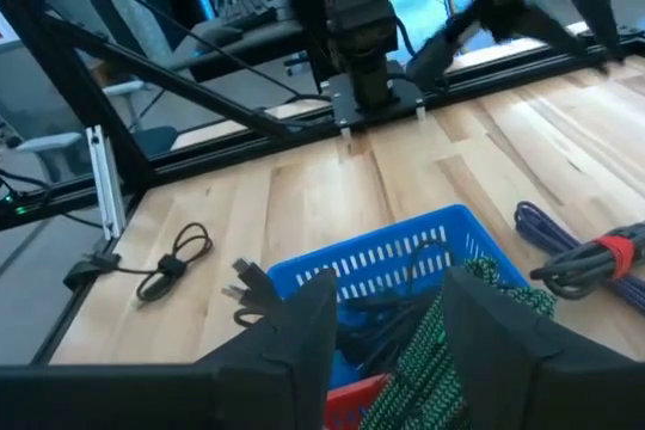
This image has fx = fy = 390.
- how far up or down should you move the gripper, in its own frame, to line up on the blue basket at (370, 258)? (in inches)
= 2.9 down
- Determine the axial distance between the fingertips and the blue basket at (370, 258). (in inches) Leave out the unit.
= 6.5
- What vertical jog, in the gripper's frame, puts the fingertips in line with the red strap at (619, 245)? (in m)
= 0.047 down
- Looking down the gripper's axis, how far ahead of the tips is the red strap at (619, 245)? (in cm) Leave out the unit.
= 12.8
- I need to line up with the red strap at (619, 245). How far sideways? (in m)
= 0.158 to the right
